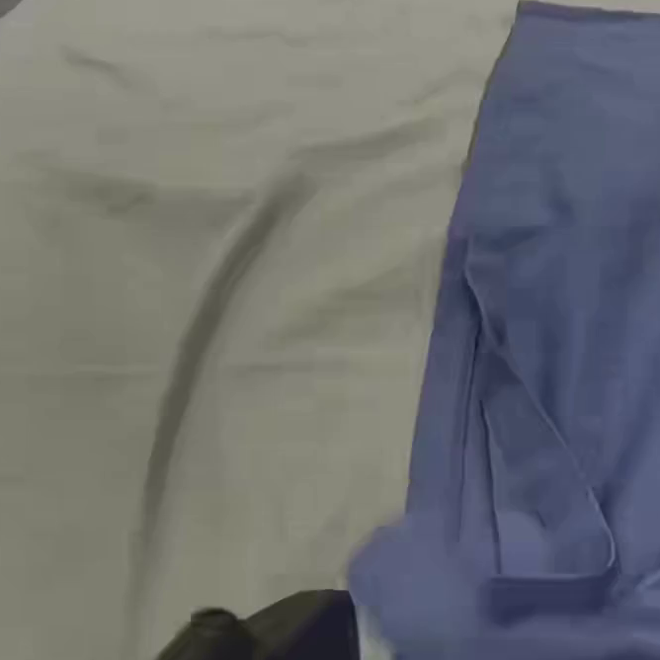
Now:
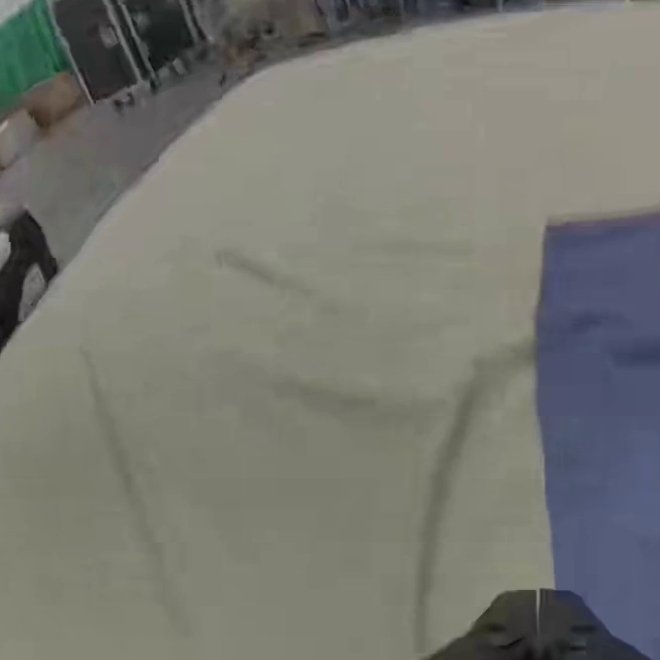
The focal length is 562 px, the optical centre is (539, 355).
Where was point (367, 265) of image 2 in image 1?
[218, 51]
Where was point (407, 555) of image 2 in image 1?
[164, 394]
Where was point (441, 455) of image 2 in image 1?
[236, 260]
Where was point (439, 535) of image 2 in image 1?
[209, 366]
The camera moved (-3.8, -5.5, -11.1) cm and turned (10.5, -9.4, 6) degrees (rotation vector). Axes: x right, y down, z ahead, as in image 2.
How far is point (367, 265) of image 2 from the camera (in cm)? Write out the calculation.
Match in image 1: (218, 51)
Lens distortion: too large to triangulate
Depth by eye ≈ 54.3 cm
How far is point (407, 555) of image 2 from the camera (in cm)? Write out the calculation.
Match in image 1: (164, 394)
Lens distortion: too large to triangulate
Depth by eye ≈ 33.2 cm
